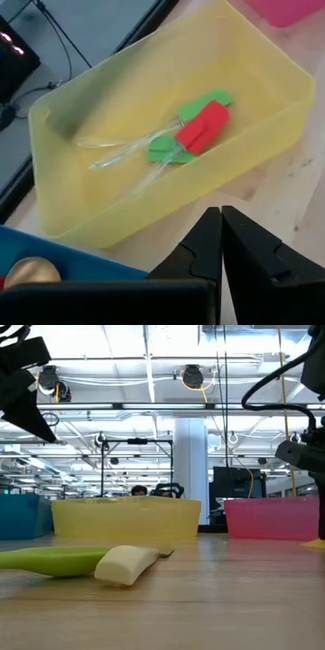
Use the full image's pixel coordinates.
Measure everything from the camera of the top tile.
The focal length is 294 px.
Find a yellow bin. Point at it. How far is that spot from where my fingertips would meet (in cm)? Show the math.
Where the fingertips would meet: at (217, 216), depth ≈ 11.0 cm
Yellow bin: at (278, 135), depth ≈ 25.5 cm
Ahead = object depth - fingertip depth = 25.5 - 11.0 = 14.5 cm
Right of the fingertips ≈ 6.7 cm
Down from the fingertips ≈ -4.5 cm
Total distance = sqrt(ahead^2 + right^2 + down^2) = sqrt(14.5^2 + 6.7^2 + (-4.5)^2) = 16.6 cm
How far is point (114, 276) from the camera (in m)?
0.267
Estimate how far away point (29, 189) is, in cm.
36.0
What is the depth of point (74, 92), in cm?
34.8
